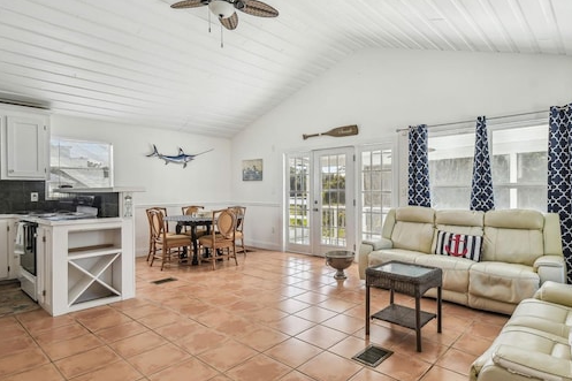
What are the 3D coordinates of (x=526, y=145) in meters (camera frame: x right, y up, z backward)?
(2.96, 0.55, -4.09)

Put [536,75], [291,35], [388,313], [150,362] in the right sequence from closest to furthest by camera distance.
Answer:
[150,362] → [388,313] → [536,75] → [291,35]

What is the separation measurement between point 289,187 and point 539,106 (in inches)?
168

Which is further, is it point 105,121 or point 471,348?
point 105,121

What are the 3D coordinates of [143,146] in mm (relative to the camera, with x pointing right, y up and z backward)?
(-2695, 819, -6820)

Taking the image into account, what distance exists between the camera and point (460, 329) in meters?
2.91

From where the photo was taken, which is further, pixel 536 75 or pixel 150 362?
pixel 536 75

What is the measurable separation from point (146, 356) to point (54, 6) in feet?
11.5

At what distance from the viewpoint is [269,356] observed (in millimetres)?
2531

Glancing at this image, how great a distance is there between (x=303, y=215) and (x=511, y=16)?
4.49m

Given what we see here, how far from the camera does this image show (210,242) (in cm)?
549

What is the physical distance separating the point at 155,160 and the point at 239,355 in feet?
17.2

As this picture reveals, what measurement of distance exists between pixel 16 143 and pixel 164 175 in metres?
2.44

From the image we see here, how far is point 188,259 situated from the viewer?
5.85 m

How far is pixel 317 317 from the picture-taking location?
129 inches

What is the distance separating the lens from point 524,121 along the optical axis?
405 centimetres

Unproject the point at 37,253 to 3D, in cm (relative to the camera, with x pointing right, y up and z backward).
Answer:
(-264, -68, -386)

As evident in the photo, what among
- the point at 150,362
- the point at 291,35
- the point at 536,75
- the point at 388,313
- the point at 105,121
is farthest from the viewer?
the point at 105,121

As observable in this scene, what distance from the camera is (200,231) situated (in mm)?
6096

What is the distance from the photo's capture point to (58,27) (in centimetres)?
397

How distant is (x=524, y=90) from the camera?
404 cm

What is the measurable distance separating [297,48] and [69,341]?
180 inches

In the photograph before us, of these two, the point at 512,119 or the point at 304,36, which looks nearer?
the point at 512,119
